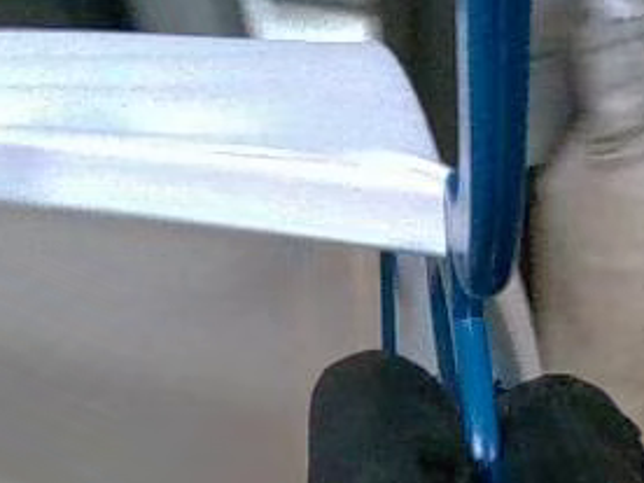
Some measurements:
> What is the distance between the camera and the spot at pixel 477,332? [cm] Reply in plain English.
Along the camera's viewing axis, the spot at pixel 477,332 is 8.9 centimetres out.
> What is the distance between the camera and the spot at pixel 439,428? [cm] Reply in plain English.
Along the camera's viewing axis, the spot at pixel 439,428 is 7.9 centimetres out.
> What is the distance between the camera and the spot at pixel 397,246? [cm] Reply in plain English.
Along the camera's viewing axis, the spot at pixel 397,246 is 11.4 centimetres out.
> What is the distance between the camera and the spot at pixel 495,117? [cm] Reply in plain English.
Along the camera's viewing axis, the spot at pixel 495,117 is 7.3 centimetres out.
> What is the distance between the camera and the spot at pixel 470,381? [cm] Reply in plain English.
Along the camera's viewing axis, the spot at pixel 470,381 is 8.4 centimetres out.
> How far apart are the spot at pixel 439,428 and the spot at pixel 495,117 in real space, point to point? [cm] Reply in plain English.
The distance of the spot at pixel 439,428 from the spot at pixel 495,117 is about 2.6 centimetres.
